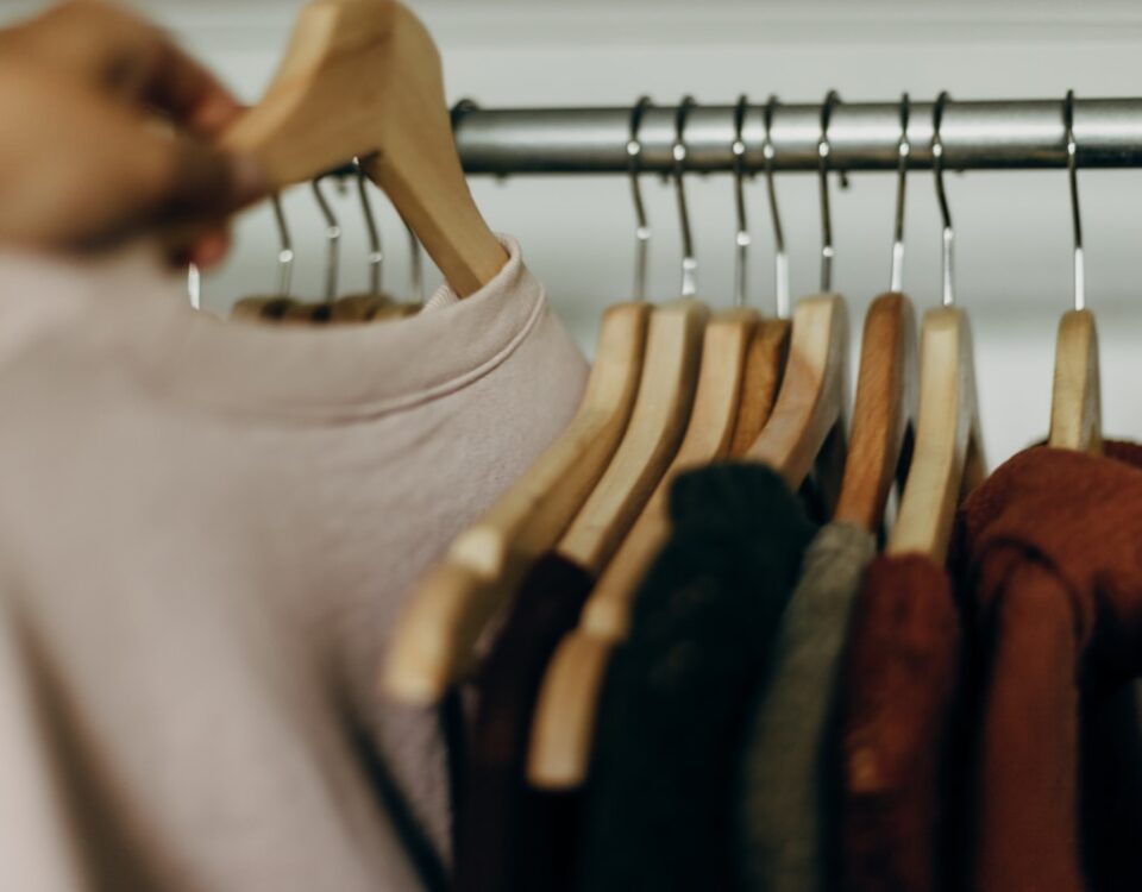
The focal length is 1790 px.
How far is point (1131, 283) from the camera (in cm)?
78.5
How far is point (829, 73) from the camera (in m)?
0.820
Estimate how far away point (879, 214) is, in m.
0.811
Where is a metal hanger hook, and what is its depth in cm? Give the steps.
Location: (776, 214)
Edges: (771, 95), (783, 316)
Span in pixels = sqrt((783 - 771)^2 + (316 - 95)^2) = 221 px
Real span: about 7.7 cm
Depth = focal length * real span / span in pixels = 1790 * 7.7 / 221 = 62.4 cm
